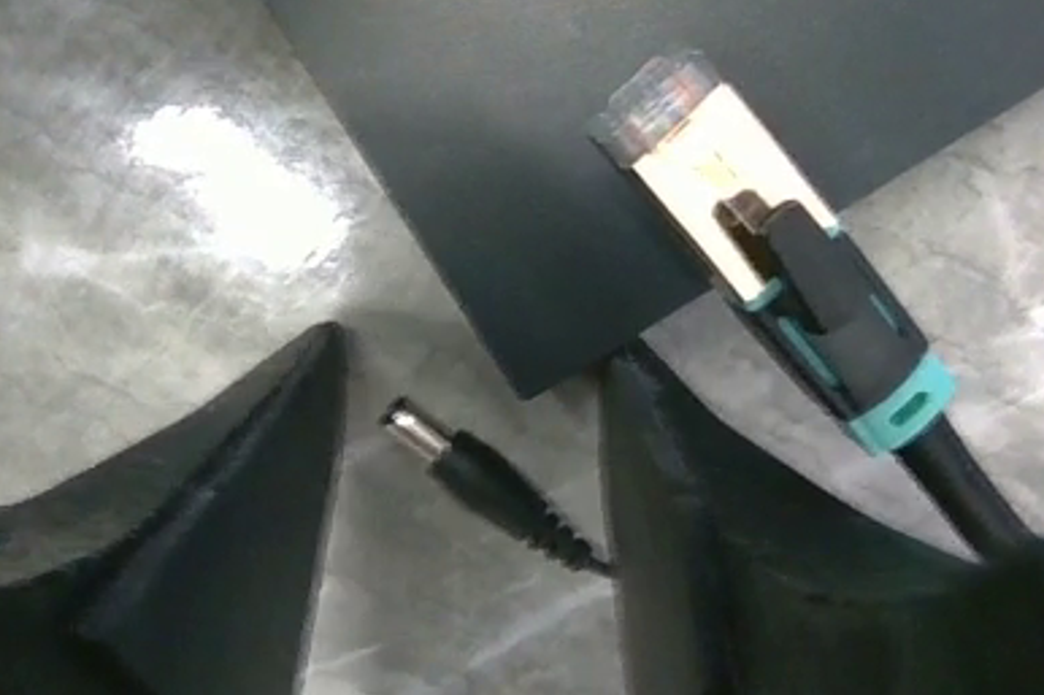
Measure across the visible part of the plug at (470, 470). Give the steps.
Physical size ≈ 3.8 cm
Endpoints: (391, 404), (592, 571)
Size in pixels = √((592 − 391)² + (571 − 404)²) = 261 px
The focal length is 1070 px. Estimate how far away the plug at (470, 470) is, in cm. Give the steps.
Distance from the camera = focal length × physical size ÷ size in pixels = 1070 × 3.8 ÷ 261 = 15.6 cm
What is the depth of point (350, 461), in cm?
15.5
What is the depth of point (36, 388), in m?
0.156
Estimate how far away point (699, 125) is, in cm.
9.2
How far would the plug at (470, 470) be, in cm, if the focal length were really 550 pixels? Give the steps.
Distance from the camera = focal length × physical size ÷ size in pixels = 550 × 3.8 ÷ 261 = 8.0 cm
